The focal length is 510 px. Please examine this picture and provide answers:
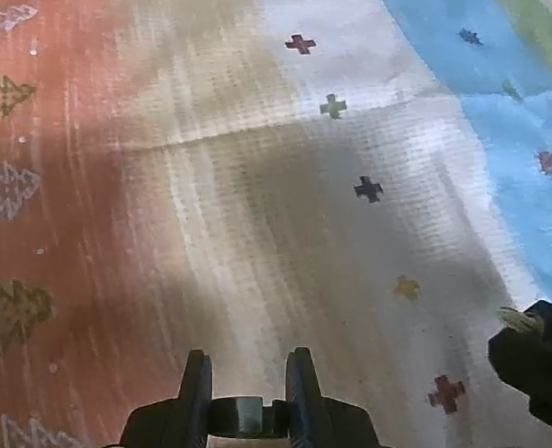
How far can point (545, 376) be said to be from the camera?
119 mm

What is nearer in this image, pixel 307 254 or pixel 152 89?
pixel 307 254

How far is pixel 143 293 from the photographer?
224mm

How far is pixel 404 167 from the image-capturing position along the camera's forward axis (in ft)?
0.926

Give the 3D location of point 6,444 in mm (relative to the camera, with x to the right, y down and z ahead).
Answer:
(-112, 92, 175)

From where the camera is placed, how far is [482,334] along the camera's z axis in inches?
9.53

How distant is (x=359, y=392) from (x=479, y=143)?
0.574ft

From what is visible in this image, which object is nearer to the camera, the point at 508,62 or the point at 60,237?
the point at 60,237

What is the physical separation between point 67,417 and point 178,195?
0.121 meters

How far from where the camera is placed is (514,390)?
230 millimetres

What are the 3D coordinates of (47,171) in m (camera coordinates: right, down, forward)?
(-0.118, -0.028, 0.244)

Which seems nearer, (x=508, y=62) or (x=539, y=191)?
(x=539, y=191)

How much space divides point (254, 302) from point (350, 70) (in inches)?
6.54

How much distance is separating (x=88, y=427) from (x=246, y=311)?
8.8cm

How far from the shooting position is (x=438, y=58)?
332mm

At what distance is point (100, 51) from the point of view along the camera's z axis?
0.944 feet

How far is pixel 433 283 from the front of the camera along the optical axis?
25.2 centimetres

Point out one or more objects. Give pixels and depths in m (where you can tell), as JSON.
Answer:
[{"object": "small dark ring", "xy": [243, 415]}, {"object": "striped rug", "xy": [157, 113], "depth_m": 0.273}]
